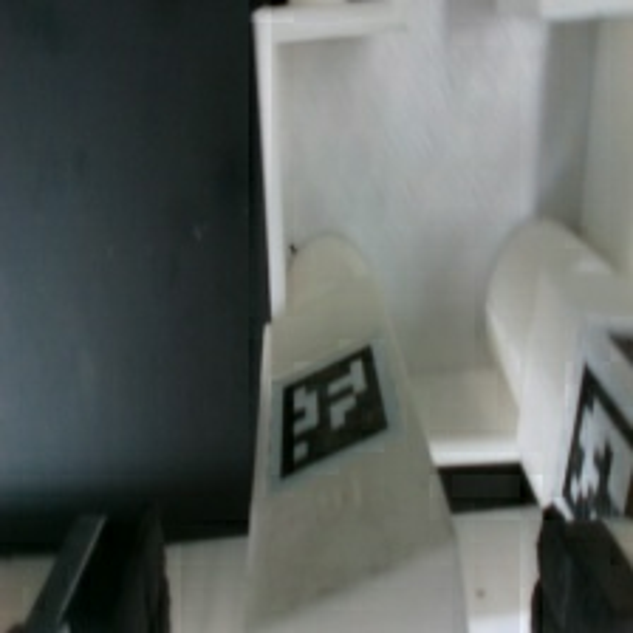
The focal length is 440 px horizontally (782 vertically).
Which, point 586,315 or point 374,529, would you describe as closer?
point 374,529

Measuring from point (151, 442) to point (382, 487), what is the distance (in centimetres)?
10.9

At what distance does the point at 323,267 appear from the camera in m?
0.128

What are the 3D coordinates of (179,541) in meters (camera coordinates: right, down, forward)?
(-0.052, 0.047, 0.164)

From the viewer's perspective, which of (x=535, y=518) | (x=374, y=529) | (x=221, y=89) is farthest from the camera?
(x=535, y=518)

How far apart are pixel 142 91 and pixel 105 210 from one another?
2.4 cm

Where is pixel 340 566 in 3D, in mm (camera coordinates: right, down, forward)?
(3, 20, 64)

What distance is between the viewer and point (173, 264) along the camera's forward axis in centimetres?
14.2

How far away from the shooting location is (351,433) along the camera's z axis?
0.080m

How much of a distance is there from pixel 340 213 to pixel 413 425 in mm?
71

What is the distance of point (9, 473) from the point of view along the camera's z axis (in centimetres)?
15.4

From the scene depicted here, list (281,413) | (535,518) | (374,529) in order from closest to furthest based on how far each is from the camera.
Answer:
(374,529)
(281,413)
(535,518)

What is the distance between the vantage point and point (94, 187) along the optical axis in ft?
0.446

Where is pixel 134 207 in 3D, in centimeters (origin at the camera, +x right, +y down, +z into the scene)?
(-5.7, -1.8, 13.8)

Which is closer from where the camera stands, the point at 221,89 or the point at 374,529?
the point at 374,529

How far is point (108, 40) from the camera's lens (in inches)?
5.02

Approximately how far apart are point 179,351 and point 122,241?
0.086 ft

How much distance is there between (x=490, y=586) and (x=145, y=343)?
124 millimetres

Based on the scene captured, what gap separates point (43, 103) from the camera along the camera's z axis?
0.427 feet

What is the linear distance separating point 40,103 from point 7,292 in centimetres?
3.7

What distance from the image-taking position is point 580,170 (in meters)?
0.142

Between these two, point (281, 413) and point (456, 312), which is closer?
point (281, 413)

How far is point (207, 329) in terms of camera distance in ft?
0.483
